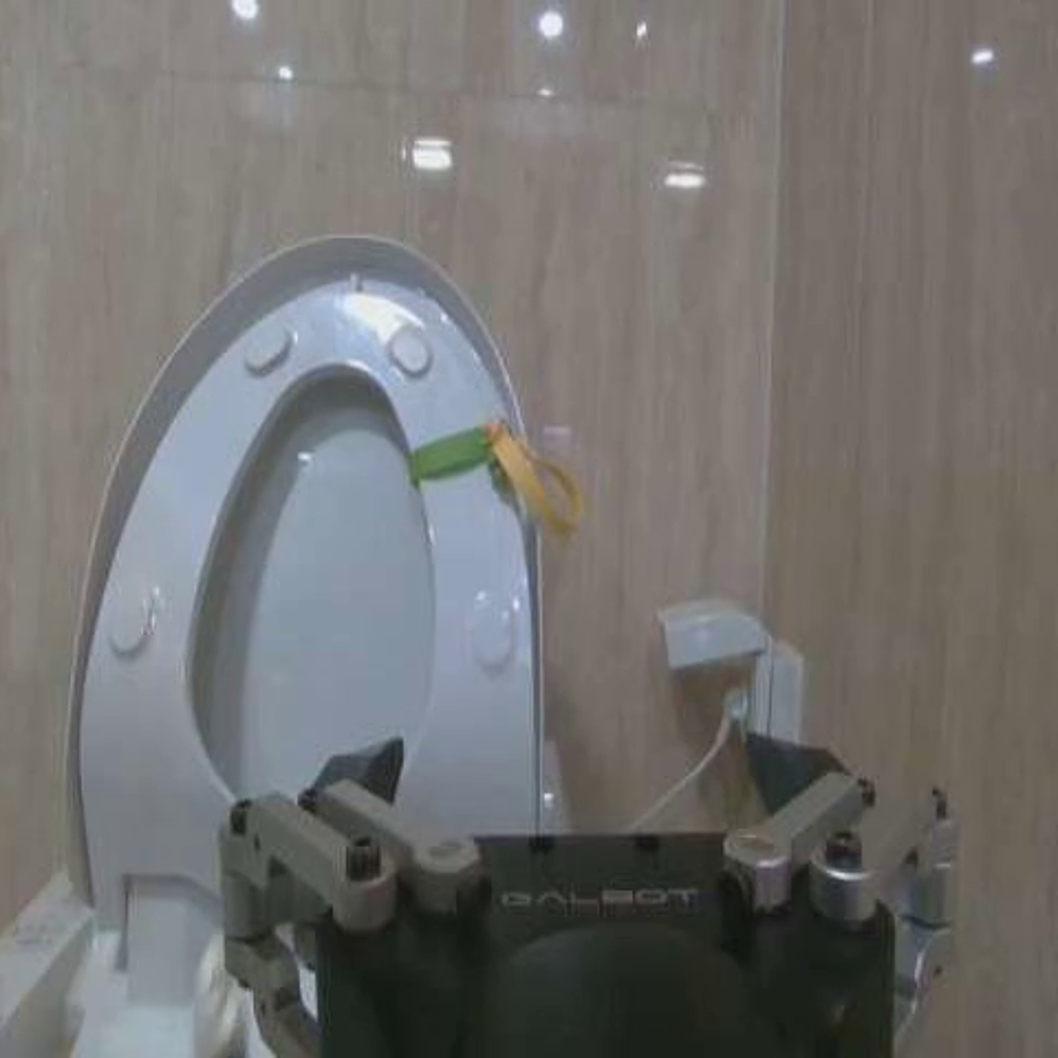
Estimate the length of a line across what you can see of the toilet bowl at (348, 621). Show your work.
Actual size ≈ 38.5 cm
Edges: (81, 627), (537, 618)
Apparent size = sqrt((537 - 81)^2 + (627 - 618)^2) = 456 px
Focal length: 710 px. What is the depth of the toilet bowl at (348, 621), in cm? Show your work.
Depth = focal length * actual size / apparent size = 710 * 38.5 / 456 = 59.9 cm
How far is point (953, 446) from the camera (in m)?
0.538
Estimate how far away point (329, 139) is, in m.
0.929
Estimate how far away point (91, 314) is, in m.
0.942
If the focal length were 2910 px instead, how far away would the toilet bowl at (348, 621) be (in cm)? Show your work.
Depth = focal length * actual size / apparent size = 2910 * 38.5 / 456 = 245.7 cm
